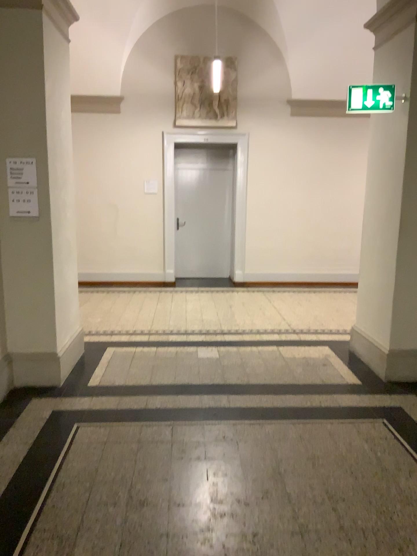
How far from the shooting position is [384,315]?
12.7 ft

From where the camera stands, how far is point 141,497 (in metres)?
2.30

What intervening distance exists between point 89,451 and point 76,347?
1.74m

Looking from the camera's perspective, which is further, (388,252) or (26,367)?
(388,252)

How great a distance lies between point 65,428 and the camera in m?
2.96

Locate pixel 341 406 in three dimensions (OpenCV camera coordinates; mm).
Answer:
(947, 953, 3285)

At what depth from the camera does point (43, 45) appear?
3289 mm

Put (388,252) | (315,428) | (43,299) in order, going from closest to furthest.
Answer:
(315,428)
(43,299)
(388,252)

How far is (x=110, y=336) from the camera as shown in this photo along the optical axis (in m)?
4.77

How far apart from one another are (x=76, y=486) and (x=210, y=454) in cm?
76

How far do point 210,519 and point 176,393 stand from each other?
1.35 m

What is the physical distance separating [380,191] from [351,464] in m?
2.37

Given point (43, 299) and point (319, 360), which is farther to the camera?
point (319, 360)

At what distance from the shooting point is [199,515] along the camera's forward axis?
2.18 metres

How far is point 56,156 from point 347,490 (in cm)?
293

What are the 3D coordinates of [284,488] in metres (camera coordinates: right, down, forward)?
(0.39, 1.11, 2.38)

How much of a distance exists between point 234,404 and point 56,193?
80.7 inches

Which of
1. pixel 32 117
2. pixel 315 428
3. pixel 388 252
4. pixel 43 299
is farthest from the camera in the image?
pixel 388 252

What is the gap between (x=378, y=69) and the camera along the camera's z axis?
151 inches

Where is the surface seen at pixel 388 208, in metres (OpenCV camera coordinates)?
(1.55, -0.54, 3.95)

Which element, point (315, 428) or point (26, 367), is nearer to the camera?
point (315, 428)

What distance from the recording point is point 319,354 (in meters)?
4.32

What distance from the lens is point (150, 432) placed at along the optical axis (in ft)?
9.57
